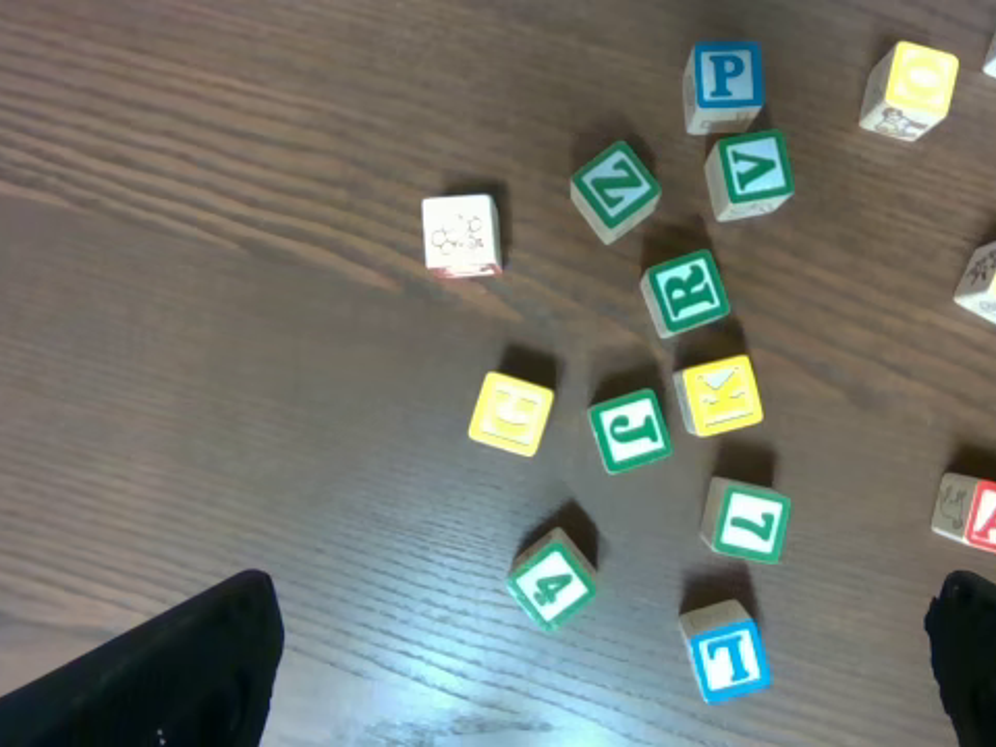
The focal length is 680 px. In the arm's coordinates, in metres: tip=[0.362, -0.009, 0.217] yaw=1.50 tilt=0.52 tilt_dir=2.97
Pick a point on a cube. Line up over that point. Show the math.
Cube: at (723, 635)
Going straight down, the gripper lands at: (569, 473)
Offset right in the image: about 0.066 m
Offset up in the image: about -0.067 m
Image right, in the arm's axes = (cos(yaw), sin(yaw)) = (cos(1.50), sin(1.50)) = (0.071, 0.997)
Image up, in the arm's axes = (-sin(yaw), cos(yaw)) = (-0.997, 0.071)
Move = offset right * image right + offset up * image up = 0.066 * (0.071, 0.997) + (-0.067) * (-0.997, 0.071) = (0.071, 0.061) m
Target = tip + move = (0.362, -0.009) + (0.071, 0.061) = (0.433, 0.052) m
Distance to move = sqrt(0.071^2 + 0.061^2) = 0.094 m
Already lined up (within 0.02 m)? 0.094 >= 0.02, so no
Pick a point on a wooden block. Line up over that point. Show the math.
Wooden block: at (550, 573)
Going straight down, the gripper lands at: (569, 473)
Offset right in the image: about -0.008 m
Offset up in the image: about -0.040 m
Image right, in the arm's axes = (cos(yaw), sin(yaw)) = (cos(1.50), sin(1.50)) = (0.071, 0.997)
Image up, in the arm's axes = (-sin(yaw), cos(yaw)) = (-0.997, 0.071)
Move = offset right * image right + offset up * image up = -0.008 * (0.071, 0.997) + (-0.040) * (-0.997, 0.071) = (0.039, -0.011) m
Target = tip + move = (0.362, -0.009) + (0.039, -0.011) = (0.401, -0.020) m
Distance to move = sqrt(0.039^2 + (-0.011)^2) = 0.041 m
Already lined up (within 0.02 m)? 0.041 >= 0.02, so no
